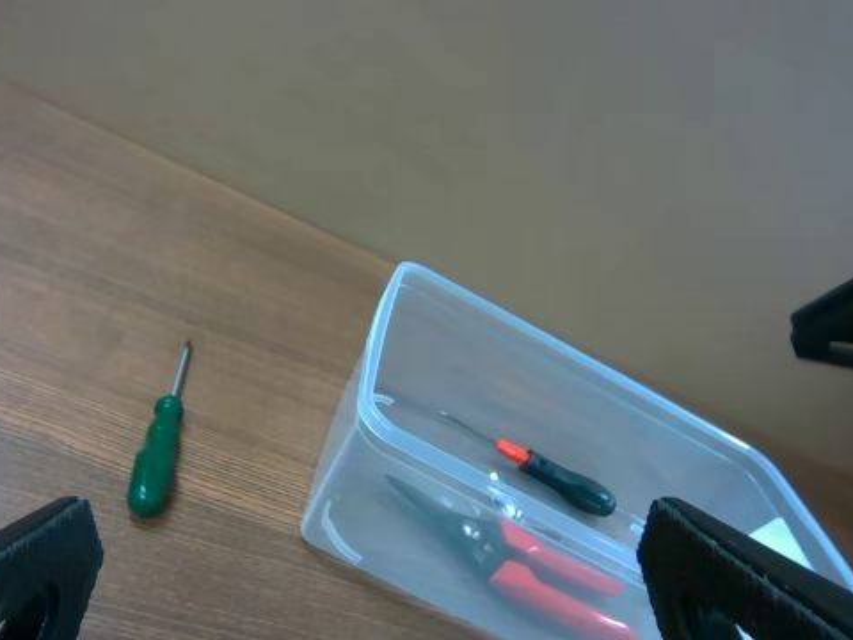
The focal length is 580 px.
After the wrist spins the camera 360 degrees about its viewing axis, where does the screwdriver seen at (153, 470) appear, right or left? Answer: left
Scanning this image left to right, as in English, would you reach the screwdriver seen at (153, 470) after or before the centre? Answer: before
